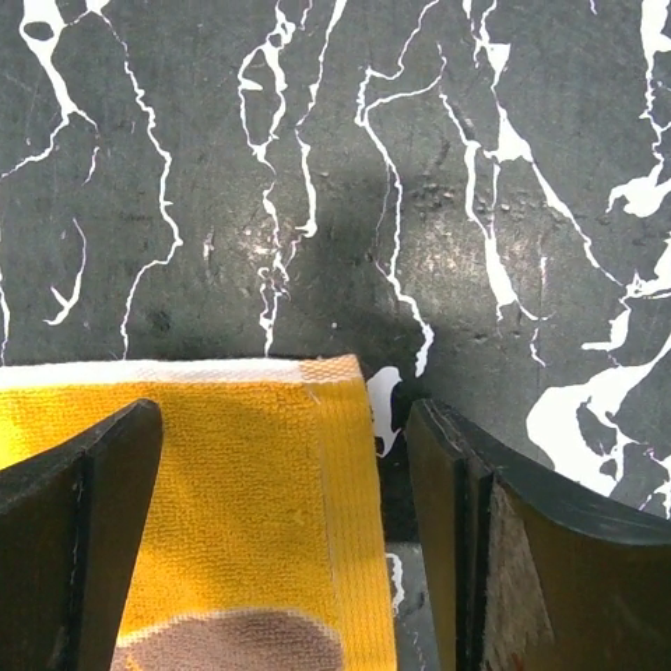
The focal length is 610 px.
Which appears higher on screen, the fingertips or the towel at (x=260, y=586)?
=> the fingertips
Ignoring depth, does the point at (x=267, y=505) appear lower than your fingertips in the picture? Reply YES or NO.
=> YES
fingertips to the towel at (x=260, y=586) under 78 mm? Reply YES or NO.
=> YES
